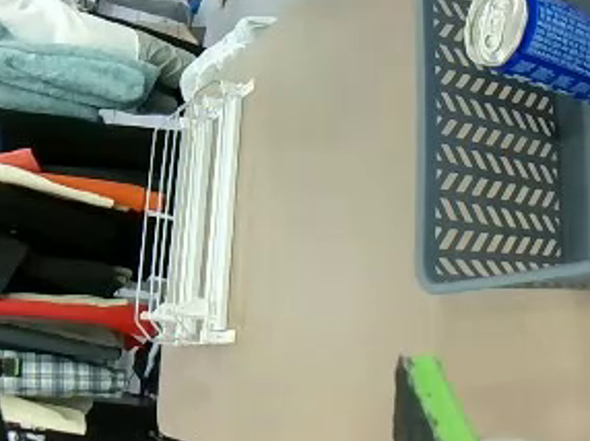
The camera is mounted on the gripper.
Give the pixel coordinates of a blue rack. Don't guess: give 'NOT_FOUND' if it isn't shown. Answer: NOT_FOUND
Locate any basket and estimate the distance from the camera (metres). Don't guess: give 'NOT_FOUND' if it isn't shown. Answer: [485, 137], 0.493 metres
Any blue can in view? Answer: yes
